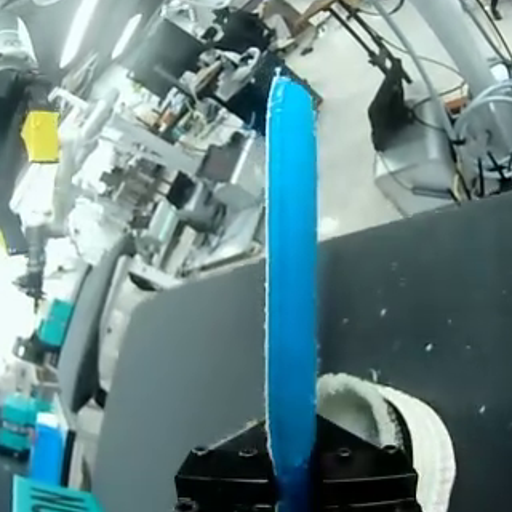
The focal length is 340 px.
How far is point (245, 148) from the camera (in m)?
1.830
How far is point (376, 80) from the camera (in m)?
1.721
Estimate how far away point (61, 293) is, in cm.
422.3
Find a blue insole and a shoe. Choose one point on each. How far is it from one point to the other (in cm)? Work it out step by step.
Blue insole: at (290, 322), depth ≈ 7.7 cm
Shoe: at (413, 434), depth ≈ 11.7 cm
Difference across the image ≈ 6.6 cm
Depth difference = 11.7 − 7.7 = 4.0 cm
Distance = √(difference across the image² + depth difference²) = √(6.6² + 4.0²) = 7.7 cm
